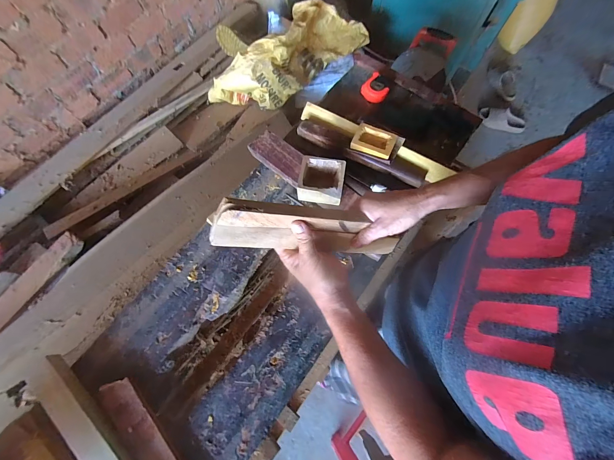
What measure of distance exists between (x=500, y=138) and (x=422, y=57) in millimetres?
764

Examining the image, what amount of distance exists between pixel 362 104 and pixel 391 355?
65.8cm

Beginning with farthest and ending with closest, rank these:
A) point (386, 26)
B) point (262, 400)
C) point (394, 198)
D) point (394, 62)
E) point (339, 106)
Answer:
point (386, 26)
point (394, 62)
point (339, 106)
point (262, 400)
point (394, 198)

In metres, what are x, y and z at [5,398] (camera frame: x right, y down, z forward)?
(-0.845, 0.472, 0.778)

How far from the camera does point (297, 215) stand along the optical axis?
0.33 meters

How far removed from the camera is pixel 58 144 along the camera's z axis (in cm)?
115.6

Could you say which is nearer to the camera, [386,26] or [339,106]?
[339,106]

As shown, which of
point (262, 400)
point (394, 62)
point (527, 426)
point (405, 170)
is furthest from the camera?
point (394, 62)

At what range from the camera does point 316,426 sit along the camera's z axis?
110.5 cm

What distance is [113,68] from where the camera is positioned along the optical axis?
117.6 centimetres

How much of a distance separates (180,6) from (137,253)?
1.12 m

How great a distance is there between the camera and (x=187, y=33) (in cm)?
132.9

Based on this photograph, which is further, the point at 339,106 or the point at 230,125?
the point at 230,125

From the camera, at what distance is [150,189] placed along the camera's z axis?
46.45 inches

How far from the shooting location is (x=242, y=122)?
1318 millimetres

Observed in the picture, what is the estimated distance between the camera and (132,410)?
1.720 feet

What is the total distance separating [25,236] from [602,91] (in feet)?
9.90

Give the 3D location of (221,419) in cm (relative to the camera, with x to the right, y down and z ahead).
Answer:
(-16.4, 36.5, 53.5)

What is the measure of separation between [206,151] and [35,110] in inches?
23.99

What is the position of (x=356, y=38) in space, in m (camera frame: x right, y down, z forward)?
(0.237, -0.919, 1.329)

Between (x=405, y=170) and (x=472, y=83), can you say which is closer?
(x=405, y=170)

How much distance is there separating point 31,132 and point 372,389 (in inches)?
58.20

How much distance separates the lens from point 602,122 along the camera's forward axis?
203 millimetres
